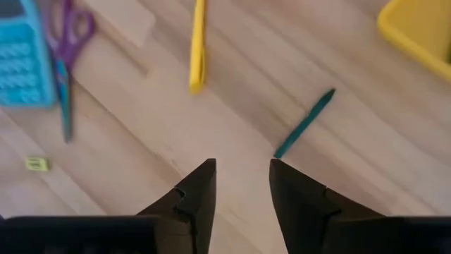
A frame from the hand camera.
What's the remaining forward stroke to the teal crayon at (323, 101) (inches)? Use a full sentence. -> The along-axis distance from the fingertips to the teal crayon at (323, 101) works out to 5 inches.
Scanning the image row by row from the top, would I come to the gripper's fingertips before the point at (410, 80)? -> No.
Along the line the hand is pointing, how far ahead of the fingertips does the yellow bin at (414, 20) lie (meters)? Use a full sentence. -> The approach-axis offset between the TCP and the yellow bin at (414, 20) is 0.11 meters.
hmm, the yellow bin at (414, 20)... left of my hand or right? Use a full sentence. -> Relative to the end effector, the yellow bin at (414, 20) falls on the right.
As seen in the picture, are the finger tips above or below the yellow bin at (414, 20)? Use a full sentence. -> In the picture, the finger tips are below the yellow bin at (414, 20).
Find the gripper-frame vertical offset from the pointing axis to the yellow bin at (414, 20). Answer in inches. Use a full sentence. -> The TCP, moving up or down in the tool frame to center on the yellow bin at (414, 20), needs to go 3 inches up.
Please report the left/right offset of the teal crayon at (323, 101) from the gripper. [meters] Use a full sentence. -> The side offset from the fingertips to the teal crayon at (323, 101) works out to 0.09 meters right.
